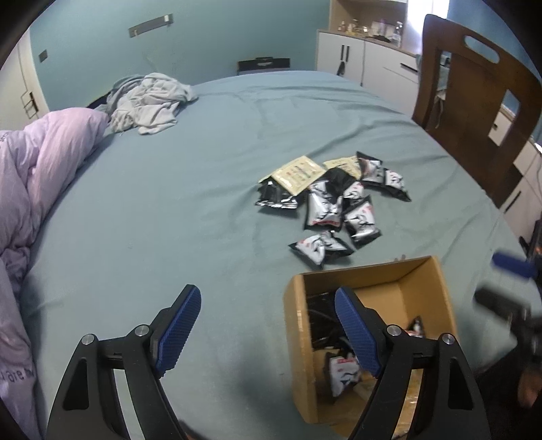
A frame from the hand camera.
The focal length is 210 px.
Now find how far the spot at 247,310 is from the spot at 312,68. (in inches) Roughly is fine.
80 inches
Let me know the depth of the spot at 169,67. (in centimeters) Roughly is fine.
108 centimeters
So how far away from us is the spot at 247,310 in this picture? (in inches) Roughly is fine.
9 inches
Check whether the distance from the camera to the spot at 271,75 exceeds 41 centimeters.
Yes
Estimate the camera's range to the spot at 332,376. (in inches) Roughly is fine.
6 inches
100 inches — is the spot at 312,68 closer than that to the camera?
Yes
